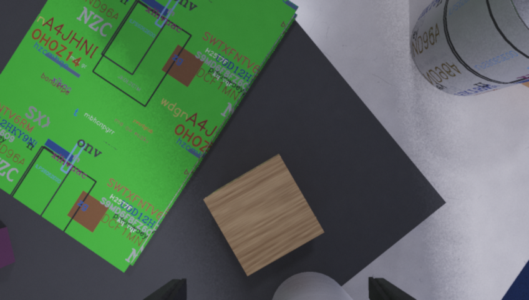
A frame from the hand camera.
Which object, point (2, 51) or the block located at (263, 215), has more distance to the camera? point (2, 51)
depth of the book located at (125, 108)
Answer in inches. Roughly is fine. 10
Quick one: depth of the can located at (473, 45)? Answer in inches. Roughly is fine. 7
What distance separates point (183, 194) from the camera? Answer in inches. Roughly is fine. 10
